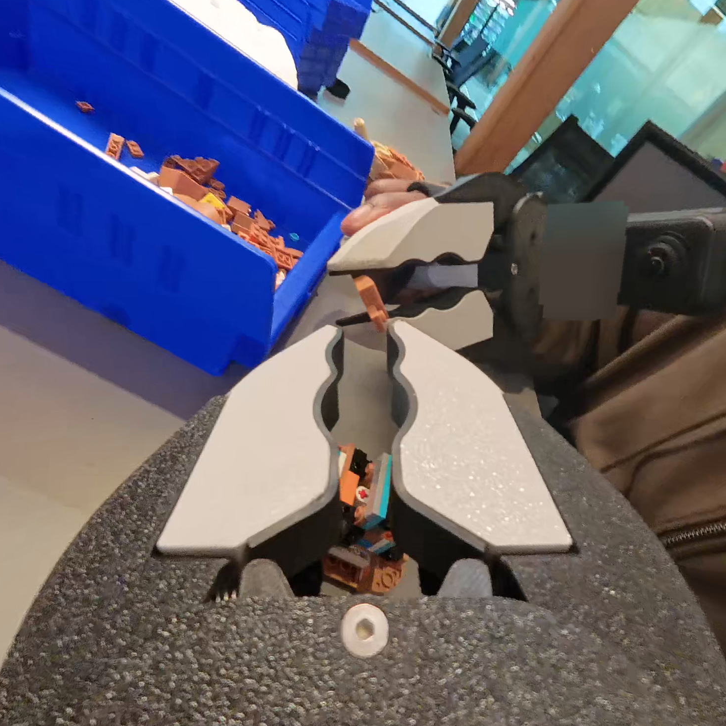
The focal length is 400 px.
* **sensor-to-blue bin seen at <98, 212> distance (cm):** 17.2
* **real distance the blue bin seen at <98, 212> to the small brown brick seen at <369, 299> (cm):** 12.4
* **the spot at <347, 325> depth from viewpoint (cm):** 17.3
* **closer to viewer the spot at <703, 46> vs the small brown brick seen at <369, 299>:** small brown brick seen at <369, 299>
